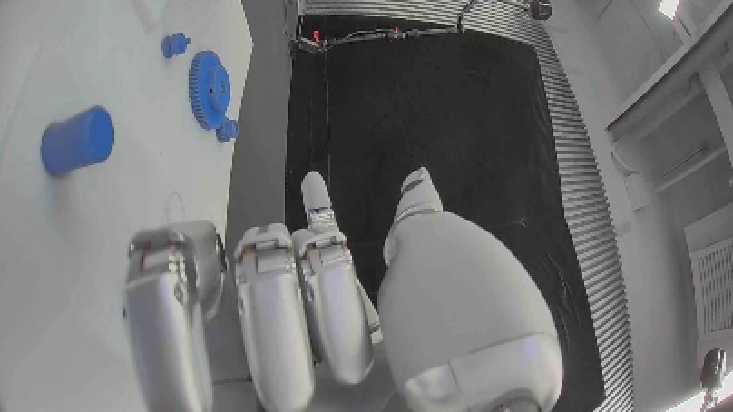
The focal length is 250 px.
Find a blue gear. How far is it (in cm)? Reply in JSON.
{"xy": [207, 78], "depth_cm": 17.7}
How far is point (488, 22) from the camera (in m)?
1.362
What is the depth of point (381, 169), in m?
0.955
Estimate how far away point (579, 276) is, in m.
1.044
